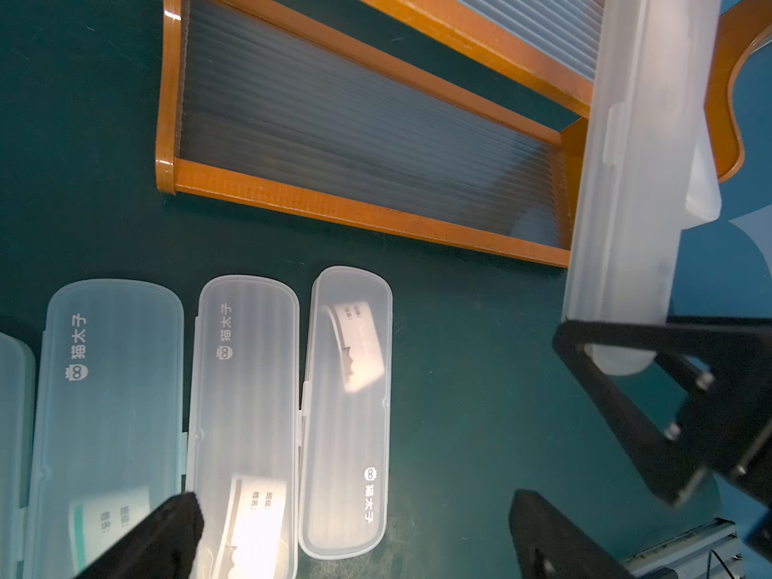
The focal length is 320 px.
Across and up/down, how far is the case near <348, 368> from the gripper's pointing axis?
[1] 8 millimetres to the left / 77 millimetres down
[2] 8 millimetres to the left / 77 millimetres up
[1]
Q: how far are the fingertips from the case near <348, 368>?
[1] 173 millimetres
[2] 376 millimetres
[1]
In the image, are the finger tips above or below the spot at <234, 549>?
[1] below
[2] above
[2]
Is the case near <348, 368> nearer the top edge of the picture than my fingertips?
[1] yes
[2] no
[1]
